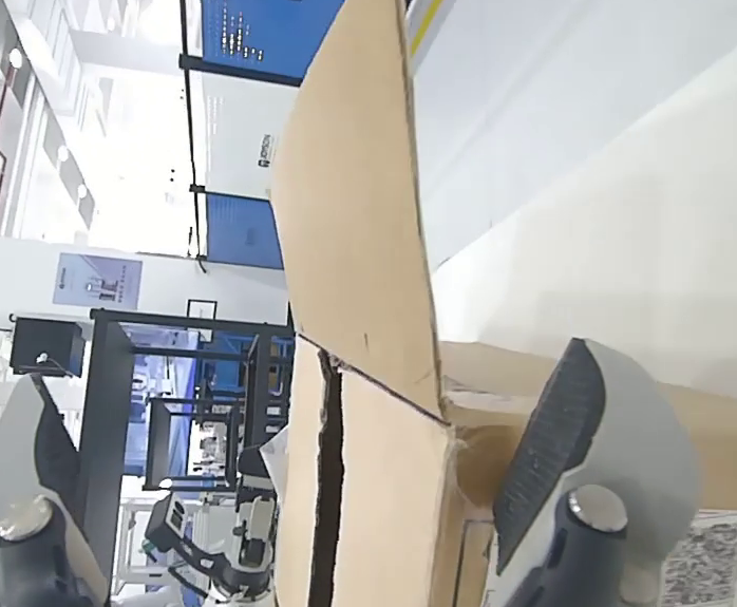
In camera coordinates, the surface at (x=615, y=42) has a depth of 126.5 cm.
In this photo, of the box at (x=716, y=506) and the surface at (x=12, y=601), the more distant one is the box at (x=716, y=506).
Straight-line distance, the surface at (x=703, y=371) to the box at (x=716, y=506): 9.6 cm.
